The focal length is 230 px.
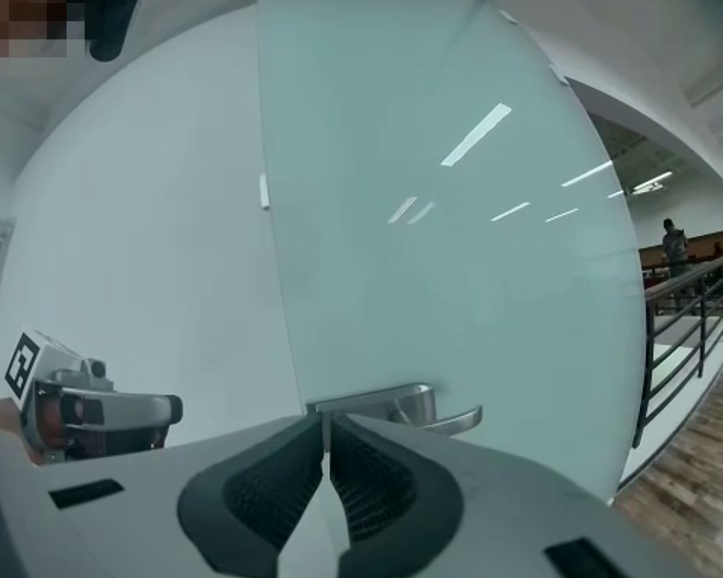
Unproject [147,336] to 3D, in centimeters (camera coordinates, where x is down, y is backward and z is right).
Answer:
(7.8, -27.7, -35.6)

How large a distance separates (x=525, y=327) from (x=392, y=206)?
28.8cm

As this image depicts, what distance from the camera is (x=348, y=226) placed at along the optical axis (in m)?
0.311

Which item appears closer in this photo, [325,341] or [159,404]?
[159,404]

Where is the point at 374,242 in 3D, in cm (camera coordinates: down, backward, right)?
(-6.4, -31.4, 1.8)

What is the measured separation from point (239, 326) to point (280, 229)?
15.3 centimetres

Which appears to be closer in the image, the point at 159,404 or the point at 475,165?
the point at 159,404

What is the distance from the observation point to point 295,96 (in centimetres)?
32.8

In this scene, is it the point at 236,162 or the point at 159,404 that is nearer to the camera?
the point at 159,404

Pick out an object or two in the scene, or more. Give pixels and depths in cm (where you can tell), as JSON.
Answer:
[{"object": "black railing", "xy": [685, 336]}, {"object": "handle", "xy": [406, 407], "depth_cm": 28.6}]

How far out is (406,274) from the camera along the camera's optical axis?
1.036 ft

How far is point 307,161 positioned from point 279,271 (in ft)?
0.575

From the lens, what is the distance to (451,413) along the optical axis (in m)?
0.311

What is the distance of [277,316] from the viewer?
301 mm

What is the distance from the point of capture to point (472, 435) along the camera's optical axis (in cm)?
31.7

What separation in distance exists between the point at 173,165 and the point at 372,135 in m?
0.365

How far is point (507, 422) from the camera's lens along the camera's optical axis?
327 mm

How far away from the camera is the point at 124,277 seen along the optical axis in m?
0.278
